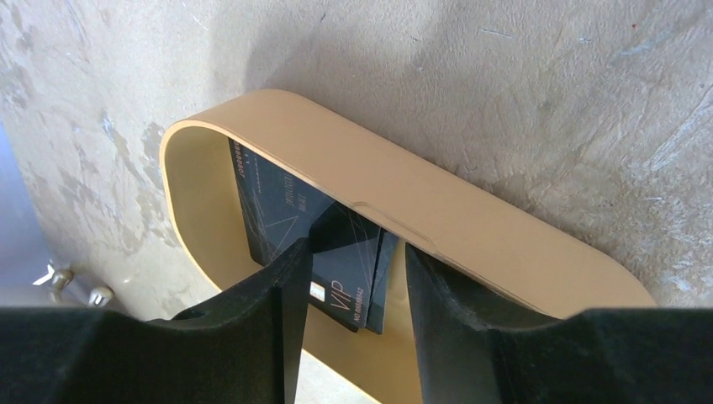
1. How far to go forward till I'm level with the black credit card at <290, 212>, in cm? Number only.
1.2
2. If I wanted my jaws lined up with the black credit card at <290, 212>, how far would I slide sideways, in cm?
2.9 left
